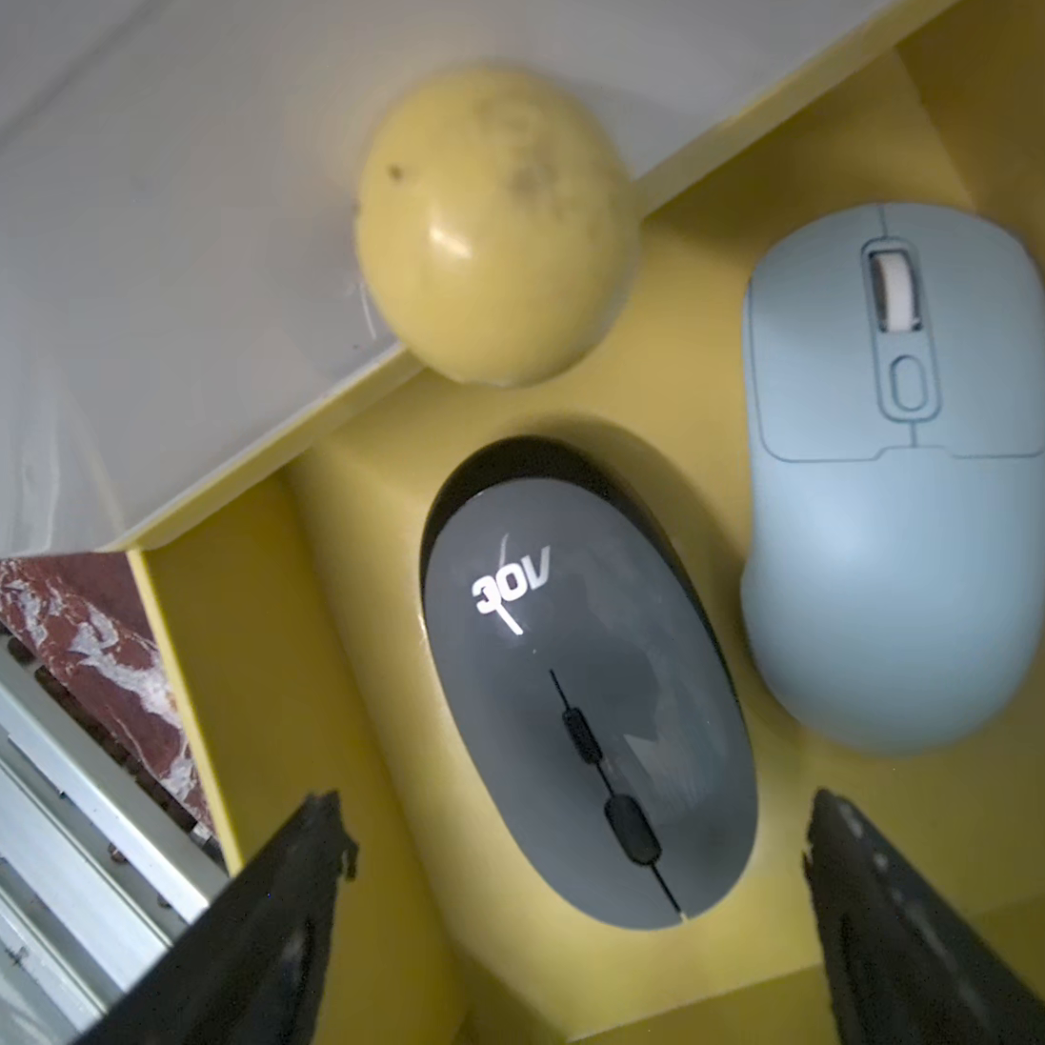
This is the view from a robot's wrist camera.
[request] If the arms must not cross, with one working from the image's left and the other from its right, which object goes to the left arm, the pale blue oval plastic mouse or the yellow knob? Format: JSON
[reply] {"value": "the yellow knob"}
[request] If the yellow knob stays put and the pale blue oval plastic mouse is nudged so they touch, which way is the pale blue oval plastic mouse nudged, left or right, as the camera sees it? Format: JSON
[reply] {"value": "left"}
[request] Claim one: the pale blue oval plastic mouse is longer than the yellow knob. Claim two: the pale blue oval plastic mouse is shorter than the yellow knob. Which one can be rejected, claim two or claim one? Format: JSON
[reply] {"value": "claim two"}
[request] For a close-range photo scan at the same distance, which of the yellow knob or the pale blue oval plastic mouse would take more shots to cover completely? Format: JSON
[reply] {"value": "the pale blue oval plastic mouse"}
